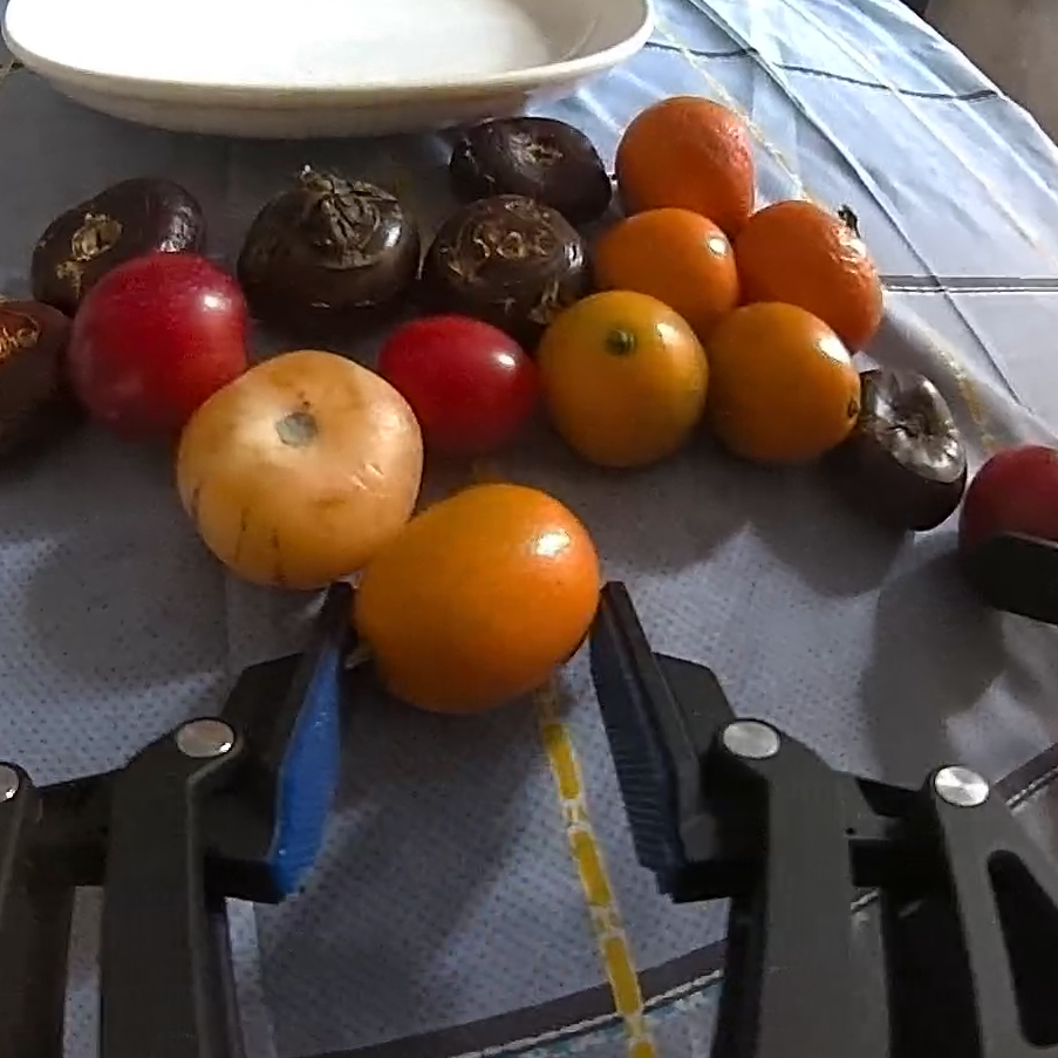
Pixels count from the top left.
Query: If you slide a card upward over the picture from the bottom, which of the small orange @ (x=475, y=605) or the red fruit @ (x=156, y=340) disappears later?
Result: the red fruit
Query: If a pointer moved straight across the picture from left to right, would it pass the red fruit @ (x=156, y=340) before the small orange @ (x=475, y=605)?
Result: yes
Query: Using top-left origin pixel coordinates, which of the small orange @ (x=475, y=605) or the red fruit @ (x=156, y=340) has the maximum vertical coordinate?
Result: the small orange
Query: If a sheet slid horizontally across the camera's lens and covered the small orange @ (x=475, y=605) before the red fruit @ (x=156, y=340), which side did it come in from, right or left?
Result: right
Query: Is more or less of the white plate @ (x=273, y=12) found on the photo's left half than on its right half?
Result: more
